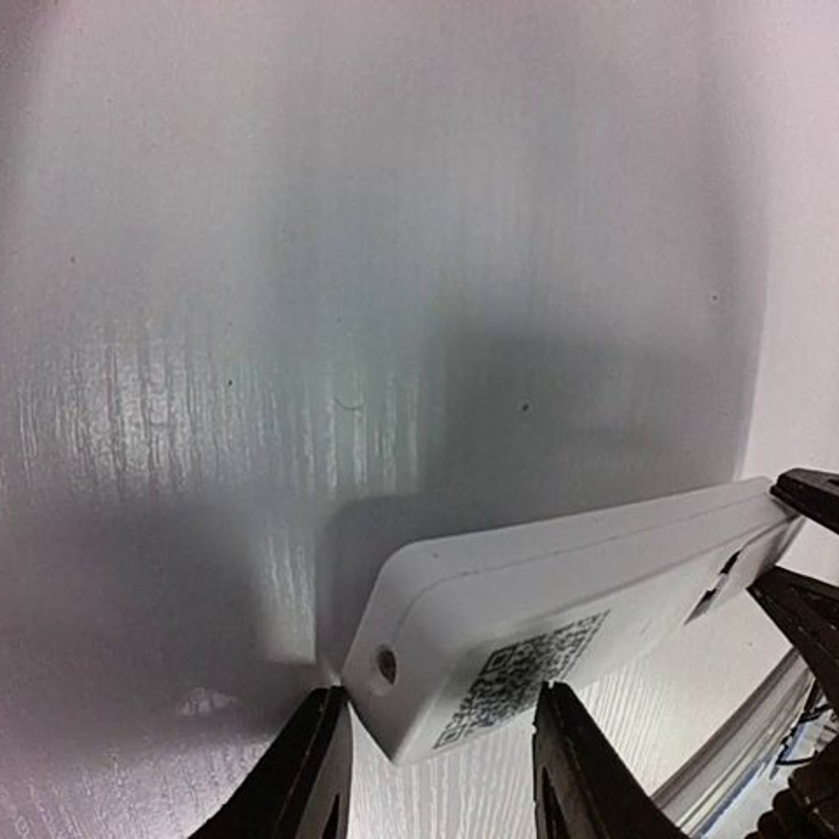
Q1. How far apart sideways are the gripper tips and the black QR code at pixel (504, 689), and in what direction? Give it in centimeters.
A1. right by 1.0

